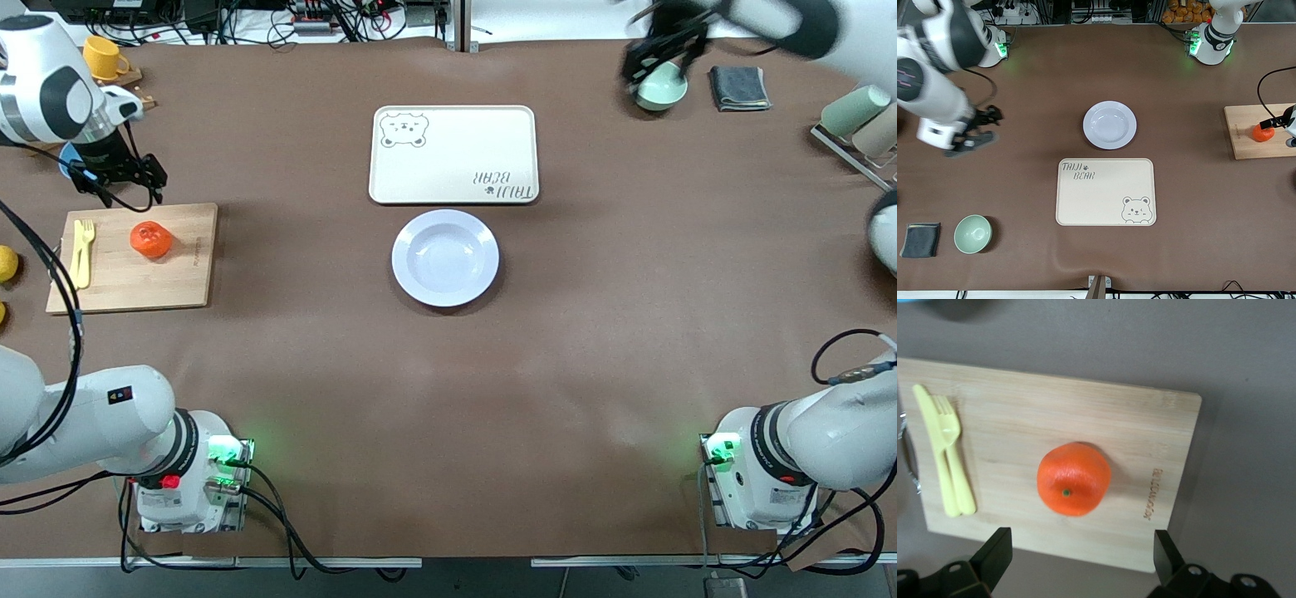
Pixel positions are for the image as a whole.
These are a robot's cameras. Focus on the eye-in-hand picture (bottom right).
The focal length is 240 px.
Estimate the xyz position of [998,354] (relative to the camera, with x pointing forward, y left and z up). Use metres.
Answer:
(0.257, 0.107, 0.103)

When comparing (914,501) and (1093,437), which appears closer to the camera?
(1093,437)

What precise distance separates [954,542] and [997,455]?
0.185 m

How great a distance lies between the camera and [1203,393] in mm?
247

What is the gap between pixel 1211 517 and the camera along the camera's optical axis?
0.298 m

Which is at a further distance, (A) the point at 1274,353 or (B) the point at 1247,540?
(B) the point at 1247,540

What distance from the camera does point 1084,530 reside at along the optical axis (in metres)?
0.313

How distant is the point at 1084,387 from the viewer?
0.246 m

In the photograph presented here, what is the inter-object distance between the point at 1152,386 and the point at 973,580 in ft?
0.725

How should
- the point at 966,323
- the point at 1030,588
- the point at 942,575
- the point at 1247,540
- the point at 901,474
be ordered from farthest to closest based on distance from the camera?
the point at 1030,588, the point at 901,474, the point at 1247,540, the point at 966,323, the point at 942,575

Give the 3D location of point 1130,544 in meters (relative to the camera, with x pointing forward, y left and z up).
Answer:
(0.313, -0.042, -0.122)

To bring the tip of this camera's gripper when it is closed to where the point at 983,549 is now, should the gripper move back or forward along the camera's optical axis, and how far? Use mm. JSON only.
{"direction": "back", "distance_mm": 41}

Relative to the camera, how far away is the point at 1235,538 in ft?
1.003

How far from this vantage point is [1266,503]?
28.4 centimetres

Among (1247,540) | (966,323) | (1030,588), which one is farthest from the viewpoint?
(1030,588)

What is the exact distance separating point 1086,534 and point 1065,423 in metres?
0.149

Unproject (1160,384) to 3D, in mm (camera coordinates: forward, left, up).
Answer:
(249, -64, 69)

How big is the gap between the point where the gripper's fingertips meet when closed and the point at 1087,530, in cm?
15.4

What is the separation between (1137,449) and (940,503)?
0.904ft

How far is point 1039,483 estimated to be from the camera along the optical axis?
239 mm

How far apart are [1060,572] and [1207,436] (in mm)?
283

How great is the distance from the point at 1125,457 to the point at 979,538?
241mm

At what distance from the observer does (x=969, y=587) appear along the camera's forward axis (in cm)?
8.8

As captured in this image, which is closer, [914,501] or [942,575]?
[942,575]

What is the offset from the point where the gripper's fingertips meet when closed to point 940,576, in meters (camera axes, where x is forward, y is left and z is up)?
(-0.062, 0.057, 0.009)

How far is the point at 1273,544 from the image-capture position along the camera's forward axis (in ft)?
0.993

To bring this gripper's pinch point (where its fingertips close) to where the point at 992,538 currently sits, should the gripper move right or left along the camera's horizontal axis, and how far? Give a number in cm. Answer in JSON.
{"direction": "left", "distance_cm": 4.9}
